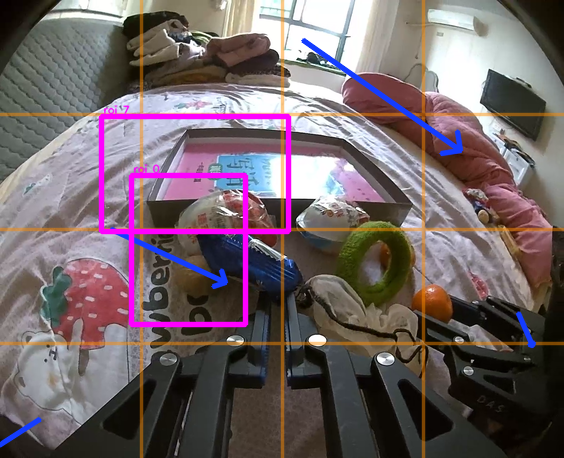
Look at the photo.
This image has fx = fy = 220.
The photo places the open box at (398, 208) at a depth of 9 inches.
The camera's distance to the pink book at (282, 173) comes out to 12 inches.
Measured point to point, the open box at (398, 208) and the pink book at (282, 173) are 6 inches apart.
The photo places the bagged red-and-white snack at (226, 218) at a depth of 6 inches.
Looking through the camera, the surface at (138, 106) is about 19 inches away.
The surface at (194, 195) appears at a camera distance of 9 inches.
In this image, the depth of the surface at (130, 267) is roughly 6 inches.
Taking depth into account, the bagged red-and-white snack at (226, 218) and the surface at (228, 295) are 2 inches apart.
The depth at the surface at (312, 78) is 90 inches.
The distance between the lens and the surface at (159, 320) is 5 inches.
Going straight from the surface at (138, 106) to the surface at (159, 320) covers 28 inches.
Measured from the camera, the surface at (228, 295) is 6 inches away.
